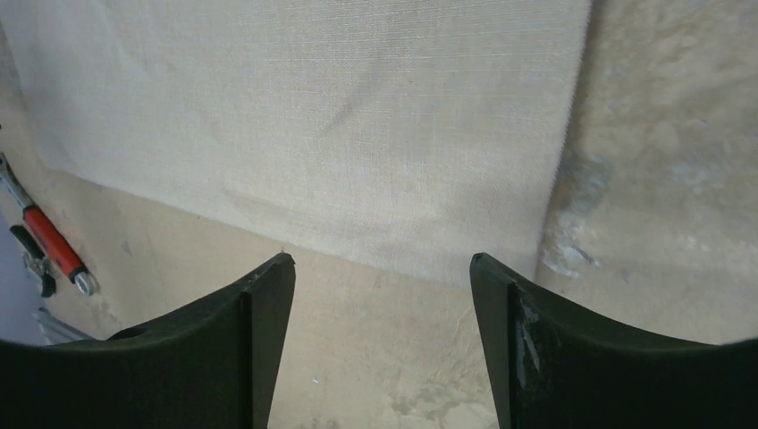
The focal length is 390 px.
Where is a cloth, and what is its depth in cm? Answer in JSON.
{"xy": [346, 125], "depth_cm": 21.4}
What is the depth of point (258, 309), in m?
0.108
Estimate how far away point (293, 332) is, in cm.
30.9
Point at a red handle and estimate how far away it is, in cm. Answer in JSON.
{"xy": [54, 243], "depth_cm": 47.4}
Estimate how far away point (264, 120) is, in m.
0.242
